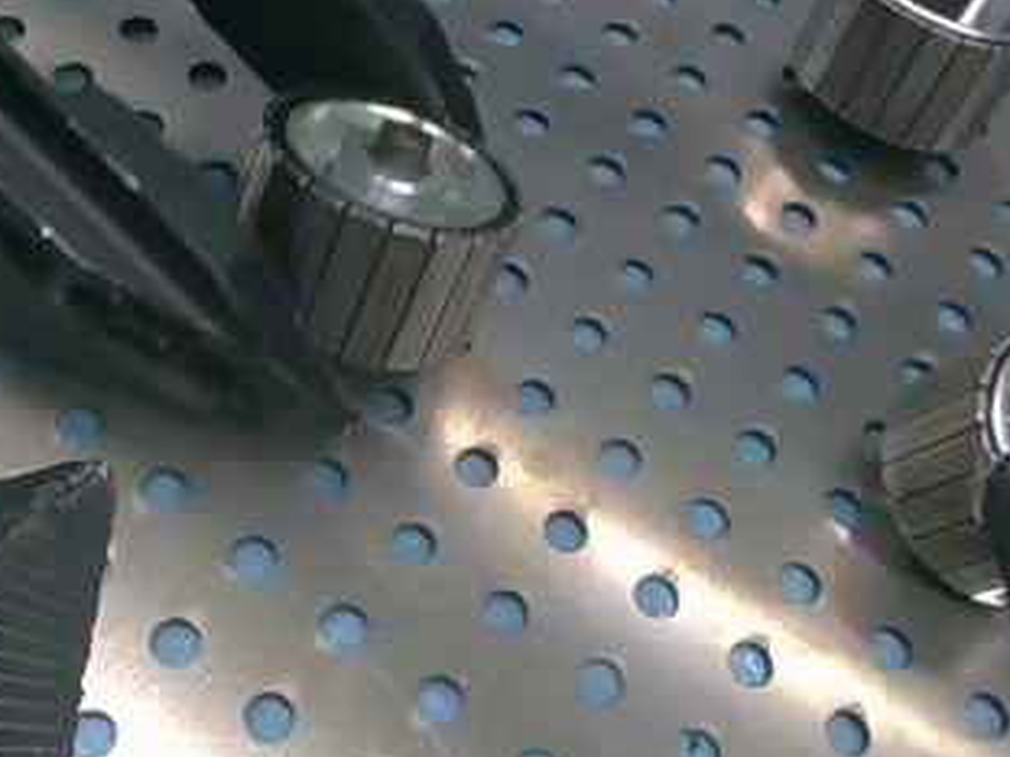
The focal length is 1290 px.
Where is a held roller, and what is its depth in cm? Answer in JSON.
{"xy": [375, 225], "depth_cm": 18.0}
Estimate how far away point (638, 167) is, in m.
0.26
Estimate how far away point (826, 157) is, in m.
0.27
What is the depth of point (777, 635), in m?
0.21
